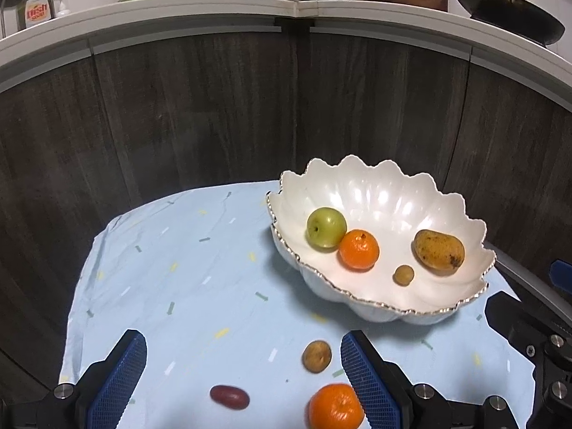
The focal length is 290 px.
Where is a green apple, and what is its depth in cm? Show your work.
Pixel: (325, 224)
Edges: (326, 207), (326, 248)
Size in the image = 248 - 207 = 41 px
Actual size: about 4.8 cm
Distance = focal length * actual size / size in the image = 290 * 4.8 / 41 = 34.0 cm
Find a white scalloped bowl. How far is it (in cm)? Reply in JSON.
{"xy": [390, 203], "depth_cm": 38.4}
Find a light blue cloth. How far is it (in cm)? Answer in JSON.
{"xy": [191, 270], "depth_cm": 33.6}
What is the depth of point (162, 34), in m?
0.35
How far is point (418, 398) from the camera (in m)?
0.07
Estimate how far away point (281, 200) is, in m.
0.34
